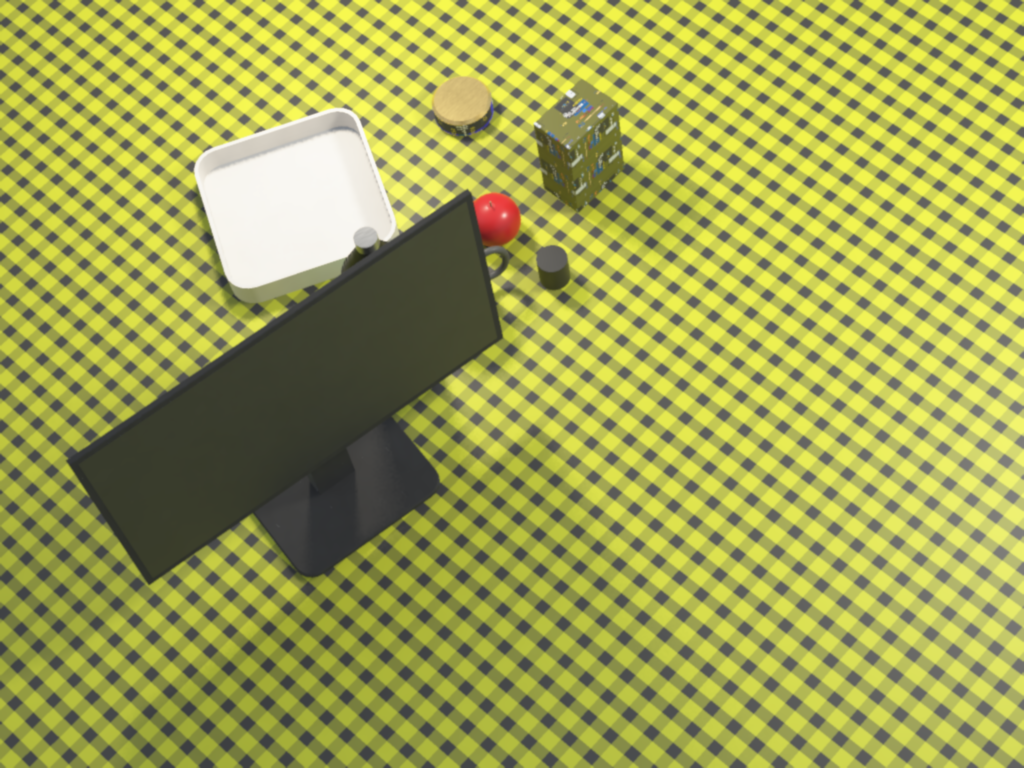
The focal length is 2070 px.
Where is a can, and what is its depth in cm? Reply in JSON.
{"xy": [462, 106], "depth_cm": 290.5}
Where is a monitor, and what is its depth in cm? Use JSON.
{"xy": [304, 412], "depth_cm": 247.4}
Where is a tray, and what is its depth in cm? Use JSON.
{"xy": [292, 203], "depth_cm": 289.6}
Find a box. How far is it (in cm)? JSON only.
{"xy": [579, 145], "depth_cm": 272.3}
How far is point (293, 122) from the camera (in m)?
2.917
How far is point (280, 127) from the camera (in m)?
2.915
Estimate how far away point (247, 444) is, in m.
2.445
